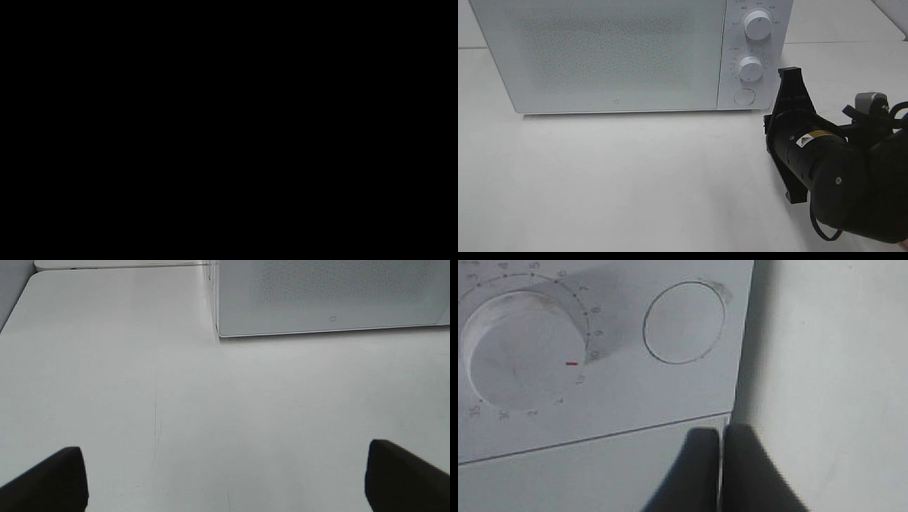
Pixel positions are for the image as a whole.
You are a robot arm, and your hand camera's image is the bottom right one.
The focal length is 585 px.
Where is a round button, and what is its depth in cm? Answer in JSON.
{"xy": [684, 323], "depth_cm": 22.6}
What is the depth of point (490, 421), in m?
0.21
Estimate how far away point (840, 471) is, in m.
0.22
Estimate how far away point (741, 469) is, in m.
0.10
